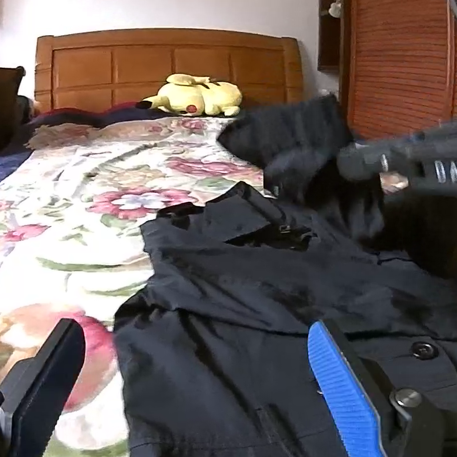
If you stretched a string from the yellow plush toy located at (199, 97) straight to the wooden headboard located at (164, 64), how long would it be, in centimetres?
31.2
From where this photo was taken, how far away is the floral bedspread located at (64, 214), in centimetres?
60.4
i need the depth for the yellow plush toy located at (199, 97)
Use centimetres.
154.5
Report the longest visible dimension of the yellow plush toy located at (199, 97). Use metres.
0.384
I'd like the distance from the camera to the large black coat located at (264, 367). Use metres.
0.272
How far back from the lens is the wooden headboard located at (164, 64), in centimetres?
166.7
